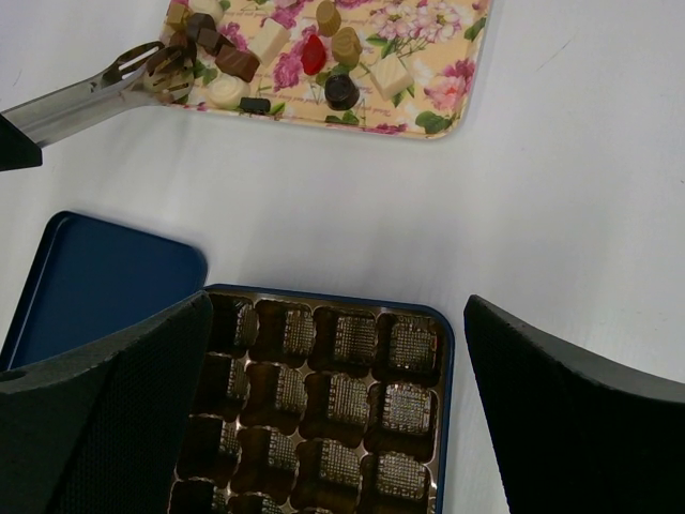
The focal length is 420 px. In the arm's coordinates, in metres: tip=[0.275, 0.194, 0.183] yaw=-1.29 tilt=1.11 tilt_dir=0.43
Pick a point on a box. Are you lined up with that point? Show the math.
Box: at (444, 343)
Going straight down, the gripper lands at: (402, 326)
Offset right in the image: about 0.031 m
Offset up in the image: about -0.012 m
Image right, in the arm's axes = (cos(yaw), sin(yaw)) = (cos(-1.29), sin(-1.29)) = (0.277, -0.961)
Image up, in the arm's axes = (-sin(yaw), cos(yaw)) = (0.961, 0.277)
Move = offset right * image right + offset up * image up = 0.031 * (0.277, -0.961) + (-0.012) * (0.961, 0.277) = (-0.003, -0.033) m
Target = tip + move = (0.275, 0.194) + (-0.003, -0.033) = (0.272, 0.161) m
Length of the move = sqrt((-0.003)^2 + (-0.033)^2) = 0.033 m
Lined up (within 0.02 m)? 0.033 >= 0.02, so no
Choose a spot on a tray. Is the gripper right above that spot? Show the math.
Tray: at (428, 122)
Going straight down, the gripper lands at: (402, 326)
Offset right in the image: about 0.023 m
Offset up in the image: about 0.156 m
Image right, in the arm's axes = (cos(yaw), sin(yaw)) = (cos(-1.29), sin(-1.29)) = (0.277, -0.961)
Image up, in the arm's axes = (-sin(yaw), cos(yaw)) = (0.961, 0.277)
Move = offset right * image right + offset up * image up = 0.023 * (0.277, -0.961) + 0.156 * (0.961, 0.277) = (0.156, 0.021) m
Target = tip + move = (0.275, 0.194) + (0.156, 0.021) = (0.431, 0.215) m
Length of the move = sqrt(0.156^2 + 0.021^2) = 0.157 m
Lined up (within 0.02 m)? 0.157 >= 0.02, so no
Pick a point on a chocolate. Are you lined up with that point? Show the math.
Chocolate: at (343, 90)
Going straight down, the gripper lands at: (402, 326)
Offset right in the image: about -0.042 m
Offset up in the image: about 0.184 m
Image right, in the arm's axes = (cos(yaw), sin(yaw)) = (cos(-1.29), sin(-1.29)) = (0.277, -0.961)
Image up, in the arm's axes = (-sin(yaw), cos(yaw)) = (0.961, 0.277)
Move = offset right * image right + offset up * image up = -0.042 * (0.277, -0.961) + 0.184 * (0.961, 0.277) = (0.165, 0.091) m
Target = tip + move = (0.275, 0.194) + (0.165, 0.091) = (0.440, 0.285) m
Length of the move = sqrt(0.165^2 + 0.091^2) = 0.188 m
Lined up (within 0.02 m)? 0.188 >= 0.02, so no
